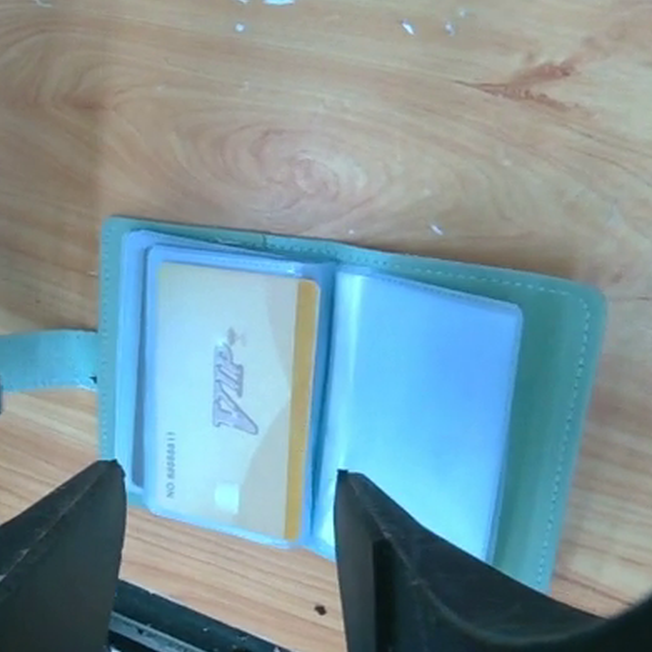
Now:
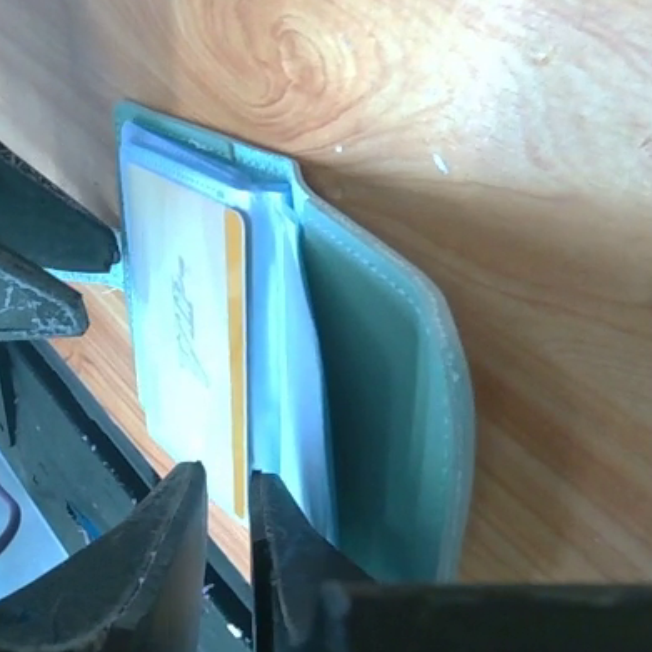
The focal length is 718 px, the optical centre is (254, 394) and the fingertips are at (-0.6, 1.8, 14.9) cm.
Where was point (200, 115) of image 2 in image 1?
[213, 222]
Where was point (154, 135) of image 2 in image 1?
[185, 239]
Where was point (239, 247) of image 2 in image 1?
[312, 306]
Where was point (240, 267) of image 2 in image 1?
[313, 321]
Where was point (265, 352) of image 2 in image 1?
[333, 385]
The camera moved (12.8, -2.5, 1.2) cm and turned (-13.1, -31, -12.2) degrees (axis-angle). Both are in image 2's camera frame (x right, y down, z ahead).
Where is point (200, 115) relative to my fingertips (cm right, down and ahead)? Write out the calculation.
In image 1: (213, 222)
Lens distortion: small
Corrected for the turn = (213, 222) rotated by (13.1, 31, 12.2) degrees = (719, 32)
Parallax in x = 719 - 200 = 519 px
Pixels from centre = 719 - 254 = 465 px
Depth = (focal length * move right - pixels from centre * move ahead) / parallax = (718 * 12.8 - 465 * 1.2) / 519 = (9190.4 - 558) / 519 = 8632.4 / 519 = 16.6 cm
Right of the camera = (x - centre x) * depth / focal length = (200 - 254) * 16.6 / 718 = -1.2 cm
Down from the camera = (y - centre y) * depth / focal length = (115 - 394) * 16.6 / 718 = -6.5 cm
Offset = (right, down, depth) - fingertips = (-1.2, -6.5, 16.6) - (-0.6, 1.8, 14.9) = (-0.6, -8.3, 1.7) cm
Between the fingers? no
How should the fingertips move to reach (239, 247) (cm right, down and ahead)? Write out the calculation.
In image 1: (312, 306)
Lens distortion: small
Corrected for the turn = (312, 306) rotated by (13.1, 31, 12.2) degrees = (834, 154)
Parallax in x = 834 - 239 = 595 px
Pixels from centre = 834 - 254 = 580 px
Depth = (focal length * move right - pixels from centre * move ahead) / parallax = (718 * 12.8 - 580 * 1.2) / 595 = (9190.4 - 696) / 595 = 8494.4 / 595 = 14.3 cm
Right of the camera = (x - centre x) * depth / focal length = (239 - 254) * 14.3 / 718 = -0.3 cm
Down from the camera = (y - centre y) * depth / focal length = (247 - 394) * 14.3 / 718 = -2.9 cm
Offset = (right, down, depth) - fingertips = (-0.3, -2.9, 14.3) - (-0.6, 1.8, 14.9) = (0.3, -4.7, -0.6) cm
Between the fingers? no
